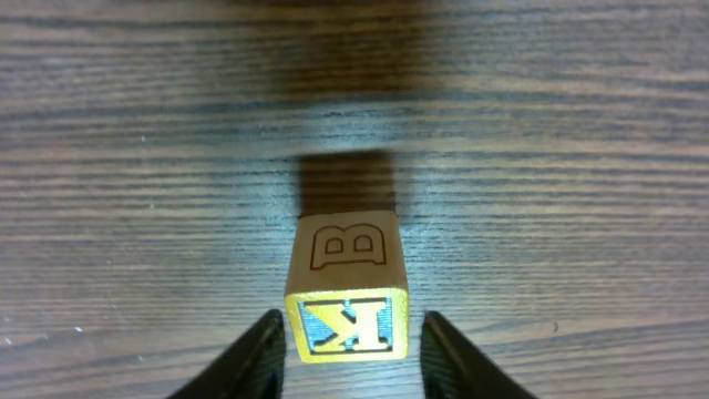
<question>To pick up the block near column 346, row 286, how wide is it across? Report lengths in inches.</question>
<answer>1.1</answer>
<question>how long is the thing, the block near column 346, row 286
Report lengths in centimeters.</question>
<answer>4.0</answer>
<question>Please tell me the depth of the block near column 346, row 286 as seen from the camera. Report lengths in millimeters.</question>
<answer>85</answer>
